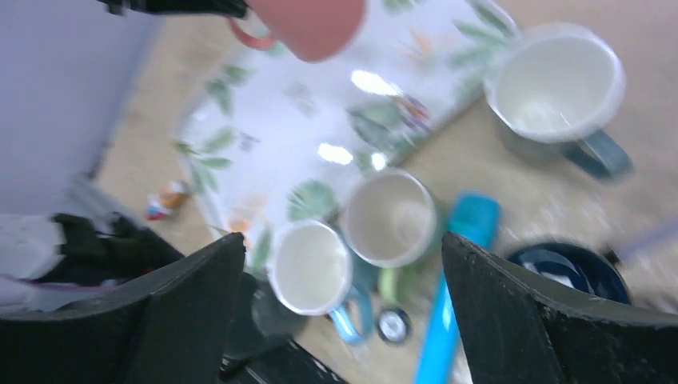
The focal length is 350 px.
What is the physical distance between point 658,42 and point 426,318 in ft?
1.111

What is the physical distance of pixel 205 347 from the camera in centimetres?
10.6

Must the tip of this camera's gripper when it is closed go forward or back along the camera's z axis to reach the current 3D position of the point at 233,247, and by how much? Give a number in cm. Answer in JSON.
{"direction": "back", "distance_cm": 1.8}

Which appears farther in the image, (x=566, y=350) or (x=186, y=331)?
(x=186, y=331)

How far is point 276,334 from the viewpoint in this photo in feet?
1.202

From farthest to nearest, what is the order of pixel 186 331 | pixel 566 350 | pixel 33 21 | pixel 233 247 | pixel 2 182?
pixel 2 182, pixel 33 21, pixel 233 247, pixel 186 331, pixel 566 350

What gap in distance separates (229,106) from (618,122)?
1.602 feet

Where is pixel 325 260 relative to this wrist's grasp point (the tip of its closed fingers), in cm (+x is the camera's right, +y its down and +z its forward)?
(-1.7, 3.2, 16.8)

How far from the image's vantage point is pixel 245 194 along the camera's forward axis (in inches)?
19.41

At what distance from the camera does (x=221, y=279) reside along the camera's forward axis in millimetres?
118

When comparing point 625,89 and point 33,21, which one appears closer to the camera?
point 625,89

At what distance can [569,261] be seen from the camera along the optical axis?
0.294 meters

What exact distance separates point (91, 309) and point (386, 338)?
35.0 centimetres

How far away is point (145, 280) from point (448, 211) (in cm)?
32.4

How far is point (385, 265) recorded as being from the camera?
11.39 inches

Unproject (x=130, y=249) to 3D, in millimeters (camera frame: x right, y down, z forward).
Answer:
(-331, 81, 530)

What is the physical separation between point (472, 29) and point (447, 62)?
4.5 cm

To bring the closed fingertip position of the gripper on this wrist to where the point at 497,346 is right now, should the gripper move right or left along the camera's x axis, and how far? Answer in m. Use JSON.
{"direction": "right", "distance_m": 0.044}

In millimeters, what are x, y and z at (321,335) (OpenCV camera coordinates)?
(-28, 165, 413)

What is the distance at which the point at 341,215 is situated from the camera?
0.420m

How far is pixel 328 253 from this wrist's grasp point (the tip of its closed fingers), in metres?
0.166

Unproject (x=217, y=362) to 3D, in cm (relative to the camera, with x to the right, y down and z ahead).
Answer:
(-4.3, 5.5, 11.6)

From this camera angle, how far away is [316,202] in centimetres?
43.9

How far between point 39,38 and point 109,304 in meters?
0.741

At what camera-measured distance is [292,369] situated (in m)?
0.418

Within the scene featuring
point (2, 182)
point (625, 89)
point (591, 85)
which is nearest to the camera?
point (591, 85)

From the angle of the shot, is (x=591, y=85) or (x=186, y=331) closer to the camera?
(x=186, y=331)
